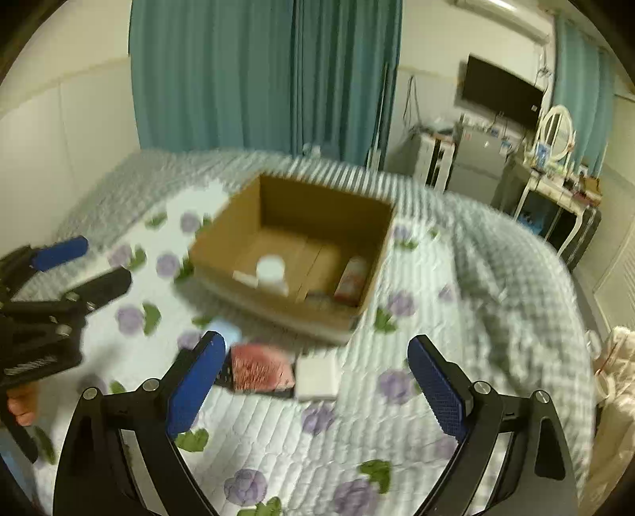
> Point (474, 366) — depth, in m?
0.215
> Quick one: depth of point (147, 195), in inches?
15.0
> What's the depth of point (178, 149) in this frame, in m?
1.020
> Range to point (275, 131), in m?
1.798
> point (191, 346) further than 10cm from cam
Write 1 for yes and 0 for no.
1
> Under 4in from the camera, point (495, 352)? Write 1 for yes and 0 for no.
0
